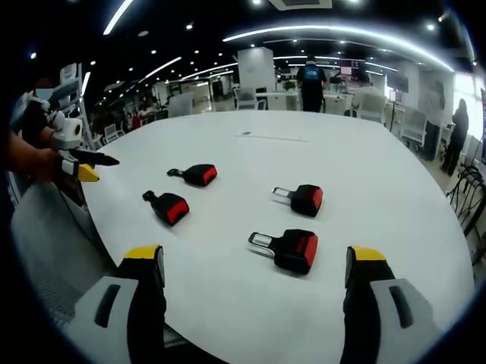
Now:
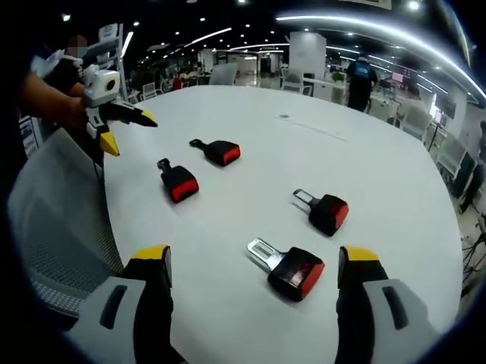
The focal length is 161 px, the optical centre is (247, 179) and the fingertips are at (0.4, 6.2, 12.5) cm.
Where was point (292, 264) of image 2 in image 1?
[290, 242]
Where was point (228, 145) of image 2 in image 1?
[205, 167]
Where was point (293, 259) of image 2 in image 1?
[289, 239]
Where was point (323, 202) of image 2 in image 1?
[299, 192]
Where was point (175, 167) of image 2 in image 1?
[162, 196]
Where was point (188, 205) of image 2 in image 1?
[183, 225]
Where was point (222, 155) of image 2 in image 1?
[201, 176]
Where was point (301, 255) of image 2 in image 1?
[295, 234]
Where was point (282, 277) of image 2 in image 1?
[285, 254]
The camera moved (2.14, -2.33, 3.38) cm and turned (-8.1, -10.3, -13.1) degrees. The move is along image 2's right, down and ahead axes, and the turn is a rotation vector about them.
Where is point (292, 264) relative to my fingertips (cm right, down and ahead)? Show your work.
Same point in image 1: (290, 242)
Lens distortion: too large to triangulate
Depth by eye ≈ 14.2 cm
Right of the camera ≈ 4.6 cm
Down from the camera ≈ 8.5 cm
From the fingertips = (right, down, depth) − fingertips = (4.6, 8.5, 14.2) − (0.4, 6.2, 12.5) = (4.2, 2.3, 1.7) cm
If I closed now, would that point be between the fingertips? no
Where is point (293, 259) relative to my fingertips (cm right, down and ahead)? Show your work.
Same point in image 1: (289, 239)
Lens distortion: too large to triangulate
Depth by eye ≈ 14.7 cm
Right of the camera ≈ 4.7 cm
Down from the camera ≈ 8.3 cm
From the fingertips = (right, down, depth) − fingertips = (4.7, 8.3, 14.7) − (0.4, 6.2, 12.5) = (4.3, 2.1, 2.2) cm
If I closed now, would that point be between the fingertips? no
